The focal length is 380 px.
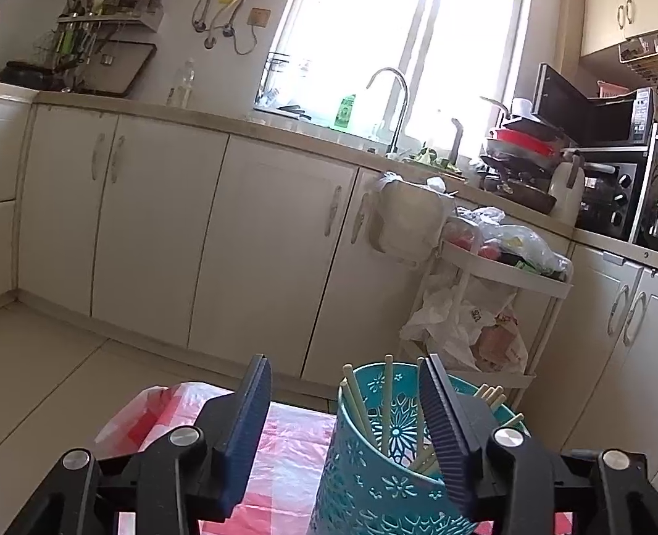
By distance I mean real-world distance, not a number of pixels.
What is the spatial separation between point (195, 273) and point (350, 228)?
48.2 cm

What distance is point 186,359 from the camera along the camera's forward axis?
119.1cm

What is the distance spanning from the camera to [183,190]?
3.429ft

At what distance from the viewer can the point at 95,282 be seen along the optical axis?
111.1cm

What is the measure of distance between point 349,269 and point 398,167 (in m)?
0.32

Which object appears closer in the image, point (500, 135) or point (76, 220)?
point (76, 220)

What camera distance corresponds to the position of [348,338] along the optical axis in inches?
45.07

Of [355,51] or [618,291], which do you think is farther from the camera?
[355,51]

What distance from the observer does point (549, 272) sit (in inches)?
34.29

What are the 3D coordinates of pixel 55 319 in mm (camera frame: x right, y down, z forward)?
(-1026, 192, 1148)

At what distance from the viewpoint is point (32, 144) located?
969 mm

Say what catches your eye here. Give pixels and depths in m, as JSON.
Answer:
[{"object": "turquoise plastic cut-out utensil holder", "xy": [384, 509], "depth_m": 0.175}]

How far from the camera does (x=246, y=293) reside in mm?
1119

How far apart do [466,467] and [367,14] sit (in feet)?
5.98

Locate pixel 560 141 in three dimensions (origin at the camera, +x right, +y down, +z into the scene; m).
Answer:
(0.937, -0.514, 1.281)

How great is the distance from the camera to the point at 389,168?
104.3cm

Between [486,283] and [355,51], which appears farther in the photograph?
[355,51]

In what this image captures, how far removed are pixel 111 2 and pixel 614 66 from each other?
2.37m
